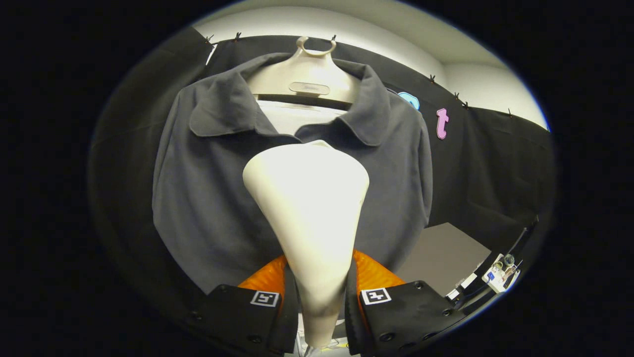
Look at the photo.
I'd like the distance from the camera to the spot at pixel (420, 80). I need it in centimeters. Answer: Close to 75.0 cm.
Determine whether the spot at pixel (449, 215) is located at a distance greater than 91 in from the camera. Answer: No.
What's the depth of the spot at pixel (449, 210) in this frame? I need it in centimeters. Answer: 136.1 cm, roughly.
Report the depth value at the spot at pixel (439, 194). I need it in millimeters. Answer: About 1178 mm.
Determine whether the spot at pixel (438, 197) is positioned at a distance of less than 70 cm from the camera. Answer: No.
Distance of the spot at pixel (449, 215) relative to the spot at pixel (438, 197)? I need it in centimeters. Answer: Straight line: 54.9 cm.
